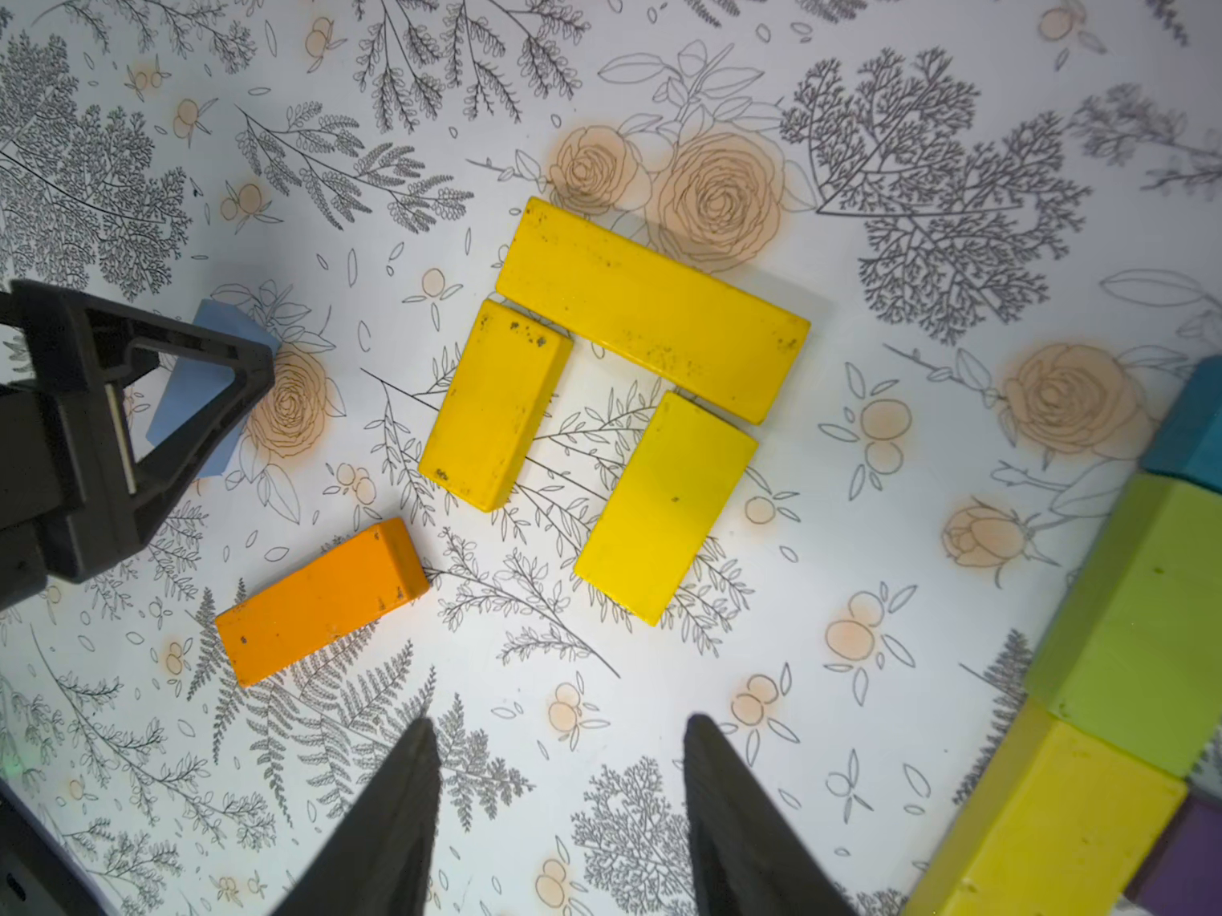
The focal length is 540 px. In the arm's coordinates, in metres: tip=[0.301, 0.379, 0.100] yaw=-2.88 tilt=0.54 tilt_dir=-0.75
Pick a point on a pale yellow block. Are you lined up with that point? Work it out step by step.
Pale yellow block: pixel (516, 352)
Going straight down, the gripper lands at: (625, 616)
Offset right in the picture ~ -0.035 m
Offset up in the picture ~ 0.076 m
Picture right, in the arm's axes = (cos(yaw), sin(yaw)) = (cos(-2.88), sin(-2.88)) = (-0.966, -0.259)
Picture up, in the arm's axes = (-sin(yaw), cos(yaw)) = (0.259, -0.966)
Move = offset right * picture right + offset up * picture up = -0.035 * (-0.966, -0.259) + 0.076 * (0.259, -0.966) = (0.053, -0.064) m
New position = tip + move = (0.301, 0.379) + (0.053, -0.064) = (0.354, 0.315) m
Distance to move = sqrt(0.053**2 + (-0.064)**2) = 0.083 m
Lined up (within 0.02 m)? 0.083 >= 0.02, so no
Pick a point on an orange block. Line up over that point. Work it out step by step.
Orange block: pixel (366, 577)
Going straight down, the gripper lands at: (625, 616)
Offset right in the picture ~ -0.092 m
Offset up in the picture ~ 0.004 m
Picture right, in the arm's axes = (cos(yaw), sin(yaw)) = (cos(-2.88), sin(-2.88)) = (-0.966, -0.259)
Picture up, in the arm's axes = (-sin(yaw), cos(yaw)) = (0.259, -0.966)
Move = offset right * picture right + offset up * picture up = -0.092 * (-0.966, -0.259) + 0.004 * (0.259, -0.966) = (0.090, 0.020) m
New position = tip + move = (0.301, 0.379) + (0.090, 0.020) = (0.391, 0.399) m
Distance to move = sqrt(0.090**2 + 0.020**2) = 0.092 m
Lined up before moving (within 0.02 m)? 0.092 >= 0.02, so no
